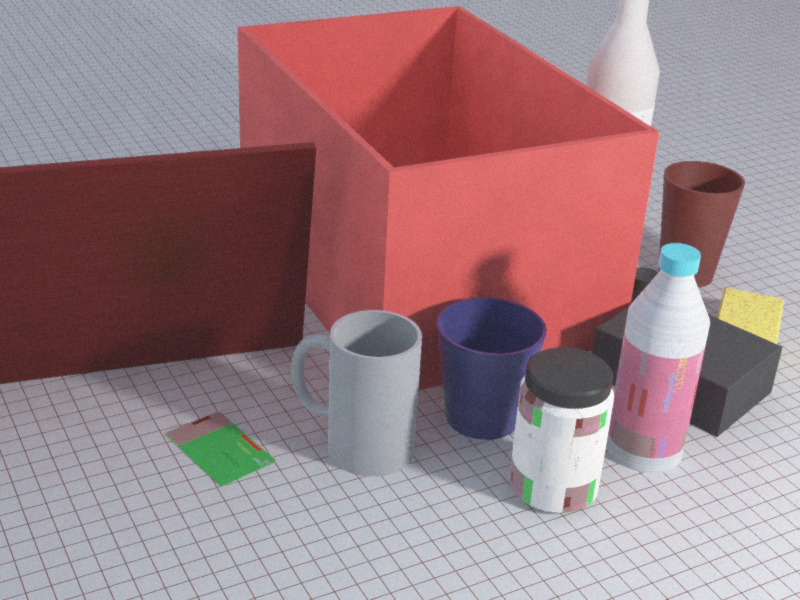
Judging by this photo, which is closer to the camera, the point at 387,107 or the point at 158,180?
the point at 158,180

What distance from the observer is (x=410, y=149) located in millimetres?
1406

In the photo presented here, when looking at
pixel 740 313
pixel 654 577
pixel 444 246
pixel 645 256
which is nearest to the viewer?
pixel 654 577

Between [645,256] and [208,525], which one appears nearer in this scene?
[208,525]

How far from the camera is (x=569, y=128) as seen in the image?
1.176m

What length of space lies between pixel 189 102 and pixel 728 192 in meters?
0.776

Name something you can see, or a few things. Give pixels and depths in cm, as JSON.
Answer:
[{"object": "jar", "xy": [561, 429], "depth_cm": 89.9}, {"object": "bottle", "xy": [659, 366], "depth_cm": 94.4}]

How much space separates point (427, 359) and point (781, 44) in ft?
3.943

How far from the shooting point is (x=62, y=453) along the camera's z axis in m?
0.982

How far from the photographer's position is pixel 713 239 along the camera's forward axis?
1.235 m

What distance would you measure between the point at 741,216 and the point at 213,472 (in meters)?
0.754

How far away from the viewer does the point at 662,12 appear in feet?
6.945

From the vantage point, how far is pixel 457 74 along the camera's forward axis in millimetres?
1370

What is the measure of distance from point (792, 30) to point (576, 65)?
46.1 cm

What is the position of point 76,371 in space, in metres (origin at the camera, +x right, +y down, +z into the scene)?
(-0.288, 0.064, 1.075)

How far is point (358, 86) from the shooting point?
4.384 feet

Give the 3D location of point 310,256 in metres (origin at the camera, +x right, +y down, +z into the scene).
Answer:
(-0.087, -0.042, 1.168)

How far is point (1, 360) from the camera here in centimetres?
104.2
